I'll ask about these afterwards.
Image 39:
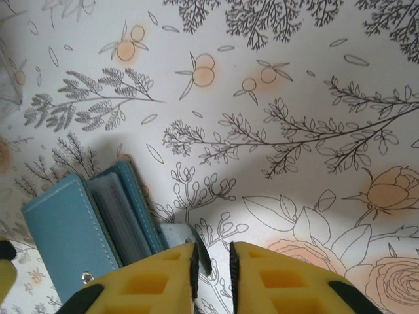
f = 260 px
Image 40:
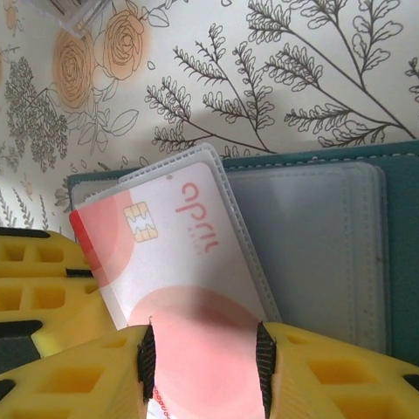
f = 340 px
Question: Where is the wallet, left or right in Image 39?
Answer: Left

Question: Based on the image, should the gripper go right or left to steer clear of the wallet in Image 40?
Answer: Left

